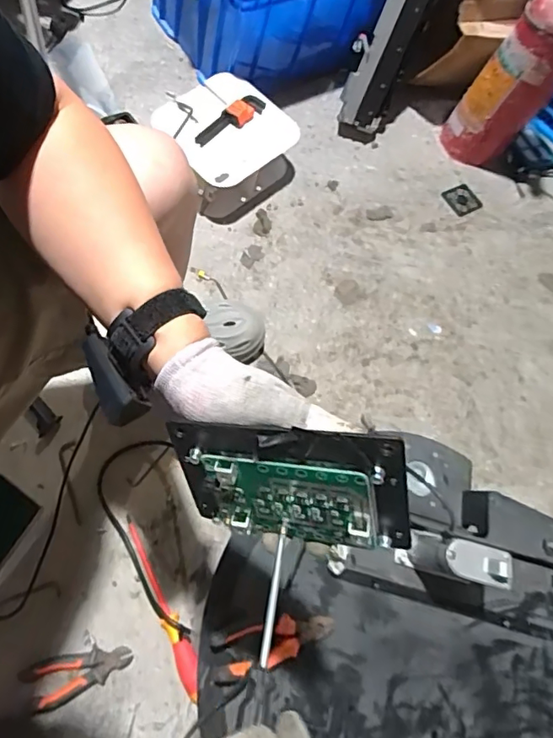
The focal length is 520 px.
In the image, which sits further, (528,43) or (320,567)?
(528,43)

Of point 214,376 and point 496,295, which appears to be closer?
point 214,376

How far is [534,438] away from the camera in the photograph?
1.06 metres

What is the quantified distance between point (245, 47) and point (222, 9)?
0.10 metres

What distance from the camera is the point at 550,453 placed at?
1.06 meters

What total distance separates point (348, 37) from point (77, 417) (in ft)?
3.31

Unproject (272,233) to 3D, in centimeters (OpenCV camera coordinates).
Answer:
(-2.3, -29.4, 106.6)

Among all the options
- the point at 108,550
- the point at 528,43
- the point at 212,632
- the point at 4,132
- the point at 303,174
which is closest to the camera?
the point at 4,132

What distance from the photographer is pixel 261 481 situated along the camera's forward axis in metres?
0.34

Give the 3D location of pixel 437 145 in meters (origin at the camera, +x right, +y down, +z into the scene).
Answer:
(0.349, -0.533, 1.226)

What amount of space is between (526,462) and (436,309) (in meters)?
0.29

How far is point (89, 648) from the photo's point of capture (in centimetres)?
78.8

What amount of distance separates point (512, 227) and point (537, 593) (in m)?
0.72

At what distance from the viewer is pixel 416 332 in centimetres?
105.1

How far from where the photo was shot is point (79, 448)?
85.8 centimetres

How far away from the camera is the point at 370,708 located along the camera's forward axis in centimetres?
73.1

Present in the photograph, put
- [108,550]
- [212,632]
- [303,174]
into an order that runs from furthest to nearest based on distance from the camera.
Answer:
1. [303,174]
2. [108,550]
3. [212,632]

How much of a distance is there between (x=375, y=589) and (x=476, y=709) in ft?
0.53

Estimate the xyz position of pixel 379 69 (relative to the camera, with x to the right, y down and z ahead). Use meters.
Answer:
(0.209, -0.653, 1.083)

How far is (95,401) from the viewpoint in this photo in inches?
34.62

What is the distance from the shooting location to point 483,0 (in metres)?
1.00

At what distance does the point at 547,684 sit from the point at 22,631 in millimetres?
694

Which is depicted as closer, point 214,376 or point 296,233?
point 214,376
